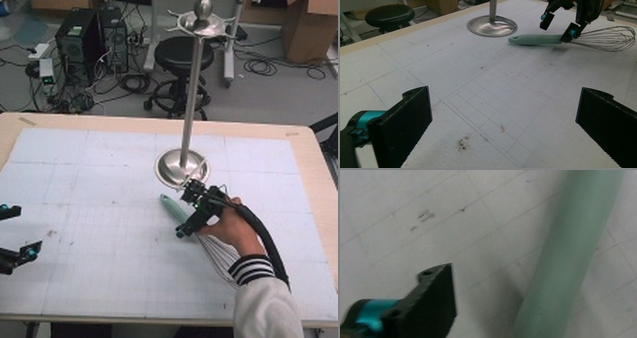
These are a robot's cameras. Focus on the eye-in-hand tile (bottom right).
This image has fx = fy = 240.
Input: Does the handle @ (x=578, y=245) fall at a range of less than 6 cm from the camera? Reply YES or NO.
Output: NO
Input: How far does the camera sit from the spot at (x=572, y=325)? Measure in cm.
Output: 11.3
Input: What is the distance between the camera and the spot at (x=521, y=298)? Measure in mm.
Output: 121
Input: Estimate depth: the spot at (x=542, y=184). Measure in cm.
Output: 12.4
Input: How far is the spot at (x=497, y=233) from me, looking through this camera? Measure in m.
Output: 0.127
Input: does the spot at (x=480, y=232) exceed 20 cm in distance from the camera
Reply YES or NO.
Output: NO
